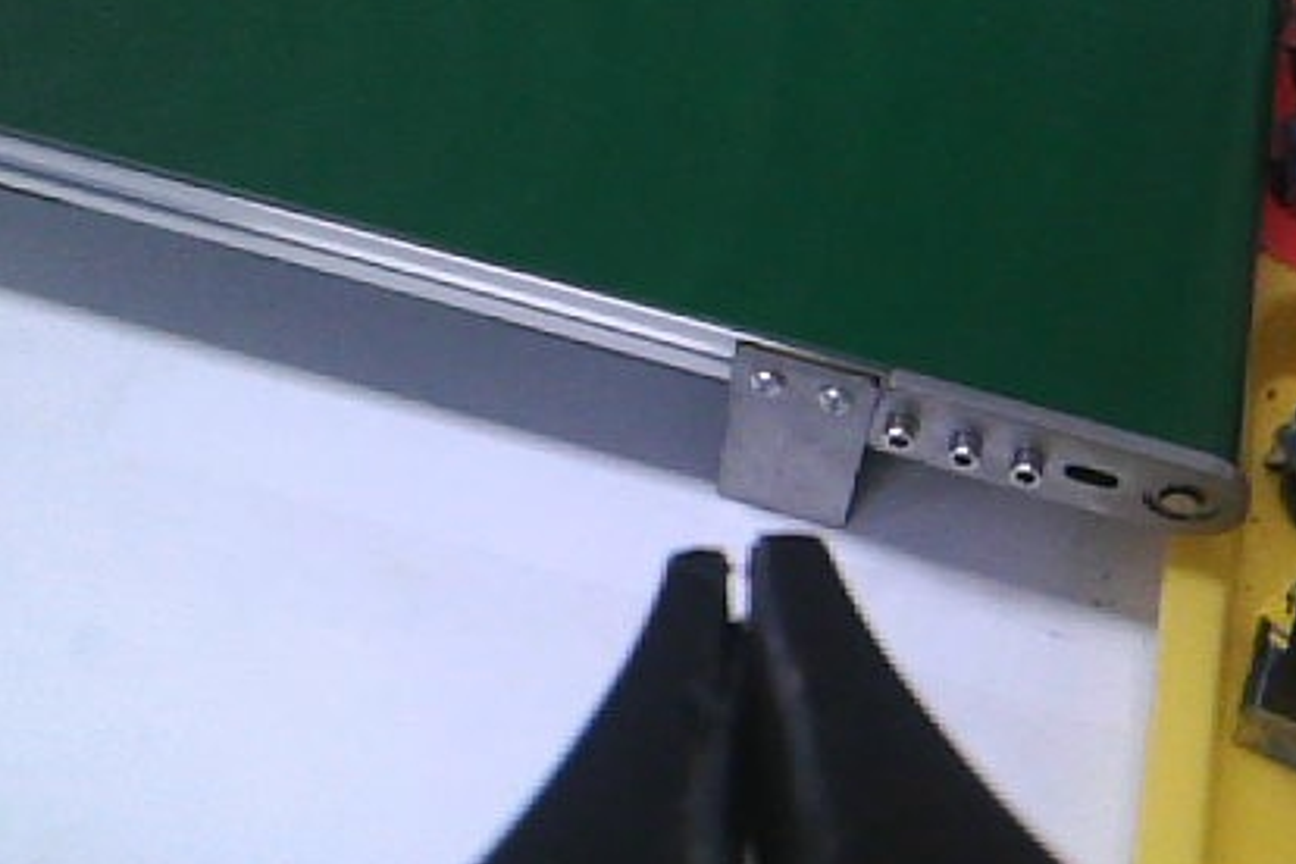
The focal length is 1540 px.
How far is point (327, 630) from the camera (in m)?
0.362
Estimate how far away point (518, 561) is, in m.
0.375
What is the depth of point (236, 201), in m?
0.349
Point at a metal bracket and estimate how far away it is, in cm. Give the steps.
Pixel: (796, 433)
Edges: (731, 419), (862, 452)
Span in the image = √((862 - 731)² + (452 - 419)²) = 135 px
True span ≈ 3.1 cm
Depth = focal length · true span / span in the image = 1540 · 3.1 / 135 = 35.4 cm
